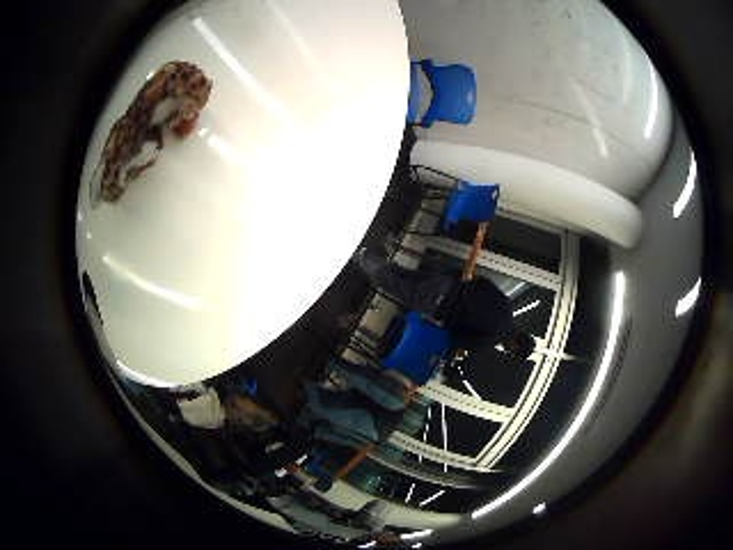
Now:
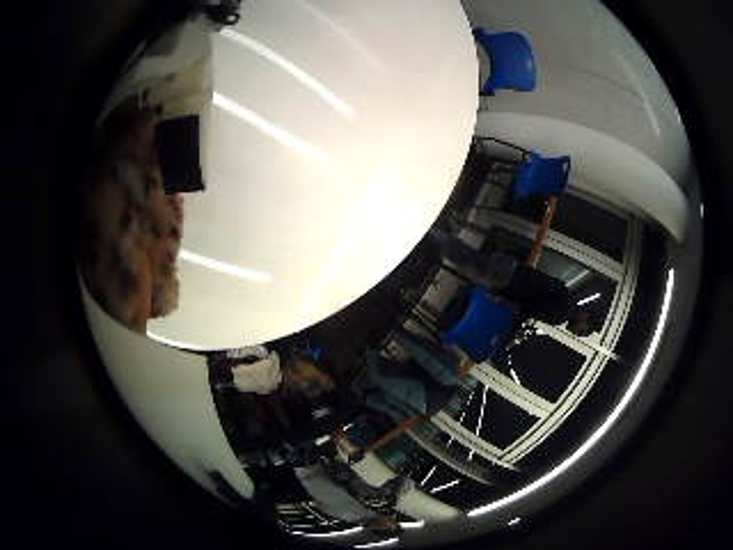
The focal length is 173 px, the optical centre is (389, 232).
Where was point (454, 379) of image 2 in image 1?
[400, 403]
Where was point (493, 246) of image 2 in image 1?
[427, 268]
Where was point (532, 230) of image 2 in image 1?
[466, 251]
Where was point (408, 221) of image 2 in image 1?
[315, 264]
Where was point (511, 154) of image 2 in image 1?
[444, 182]
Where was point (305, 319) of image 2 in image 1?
[219, 365]
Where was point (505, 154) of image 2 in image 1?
[438, 182]
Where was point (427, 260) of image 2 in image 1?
[362, 285]
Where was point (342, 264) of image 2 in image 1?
[244, 313]
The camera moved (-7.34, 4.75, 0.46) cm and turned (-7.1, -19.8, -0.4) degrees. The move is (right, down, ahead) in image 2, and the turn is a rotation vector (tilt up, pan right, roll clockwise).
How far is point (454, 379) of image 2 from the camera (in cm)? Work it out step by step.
Same point in image 1: (400, 403)
Lens distortion: too large to triangulate
Estimated depth ≈ 89.6 cm
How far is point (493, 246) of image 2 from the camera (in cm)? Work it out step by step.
Same point in image 1: (427, 268)
Lens distortion: too large to triangulate
Estimated depth ≈ 227.1 cm
